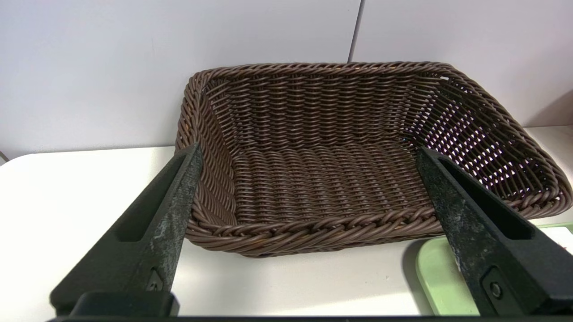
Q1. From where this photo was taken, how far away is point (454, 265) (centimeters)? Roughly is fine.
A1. 27 centimeters

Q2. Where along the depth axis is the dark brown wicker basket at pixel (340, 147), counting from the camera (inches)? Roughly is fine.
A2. 14 inches

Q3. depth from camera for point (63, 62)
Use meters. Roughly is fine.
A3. 0.28 meters

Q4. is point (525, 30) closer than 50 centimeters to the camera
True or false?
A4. True

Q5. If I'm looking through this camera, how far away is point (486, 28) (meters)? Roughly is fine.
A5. 0.31 meters

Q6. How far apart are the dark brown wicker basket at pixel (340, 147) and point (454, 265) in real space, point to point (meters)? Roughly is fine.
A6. 0.17 meters

